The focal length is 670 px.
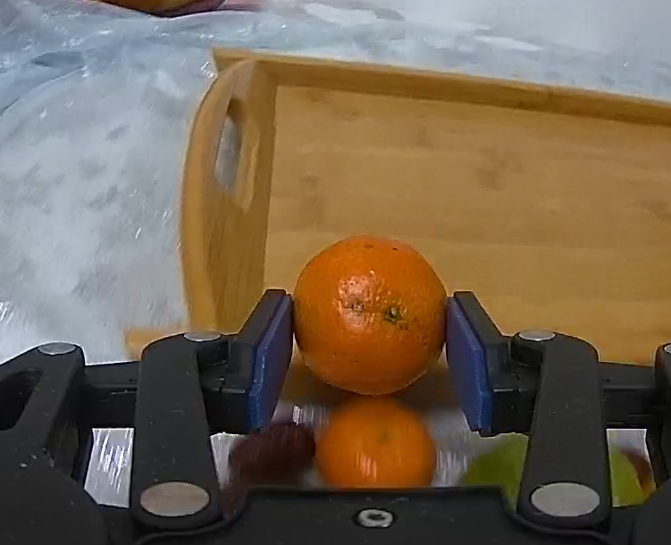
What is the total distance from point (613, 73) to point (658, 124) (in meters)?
0.158

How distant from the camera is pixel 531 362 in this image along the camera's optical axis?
0.366 feet

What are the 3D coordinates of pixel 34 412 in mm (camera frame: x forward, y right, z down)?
(82, -40, 20)

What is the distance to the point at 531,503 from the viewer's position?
0.215 ft

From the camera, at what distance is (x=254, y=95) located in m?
0.355

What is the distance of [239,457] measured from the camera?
0.196 meters

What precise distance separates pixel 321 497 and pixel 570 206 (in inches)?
11.70

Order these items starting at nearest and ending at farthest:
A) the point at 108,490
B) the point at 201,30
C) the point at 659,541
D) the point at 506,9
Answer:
the point at 659,541
the point at 108,490
the point at 201,30
the point at 506,9

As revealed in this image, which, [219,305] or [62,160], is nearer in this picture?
[219,305]

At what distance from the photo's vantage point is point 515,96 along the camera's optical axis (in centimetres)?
41.5

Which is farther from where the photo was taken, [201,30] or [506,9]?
[506,9]

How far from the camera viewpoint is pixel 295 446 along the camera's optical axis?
0.197 metres

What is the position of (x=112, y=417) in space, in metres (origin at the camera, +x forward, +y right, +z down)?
(0.104, -0.036, 0.025)

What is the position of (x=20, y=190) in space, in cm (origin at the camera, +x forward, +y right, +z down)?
(30.1, -15.5, -3.5)

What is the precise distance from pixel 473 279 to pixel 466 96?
0.181 meters

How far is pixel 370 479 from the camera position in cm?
18.6

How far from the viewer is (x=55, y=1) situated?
40.9 cm

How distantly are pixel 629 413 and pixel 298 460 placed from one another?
118 mm

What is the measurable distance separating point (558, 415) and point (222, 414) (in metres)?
0.054

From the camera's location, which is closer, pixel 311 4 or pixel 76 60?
pixel 76 60

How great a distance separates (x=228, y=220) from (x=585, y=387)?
18.8 cm

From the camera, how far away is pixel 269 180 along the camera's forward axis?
1.040 feet

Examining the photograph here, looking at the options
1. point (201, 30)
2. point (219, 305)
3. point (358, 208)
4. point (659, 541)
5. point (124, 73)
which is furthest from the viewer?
point (201, 30)
